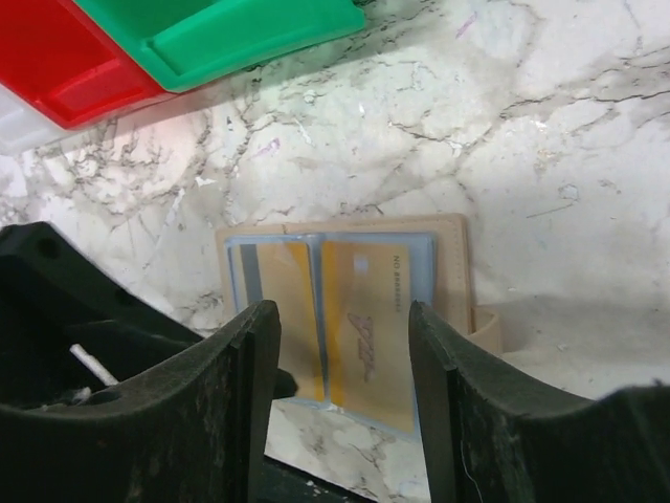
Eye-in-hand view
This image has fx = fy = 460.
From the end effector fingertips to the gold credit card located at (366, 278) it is 72 mm.
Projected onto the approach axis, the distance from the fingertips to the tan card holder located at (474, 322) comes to 22 mm.
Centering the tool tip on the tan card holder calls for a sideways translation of 55 mm to the right.
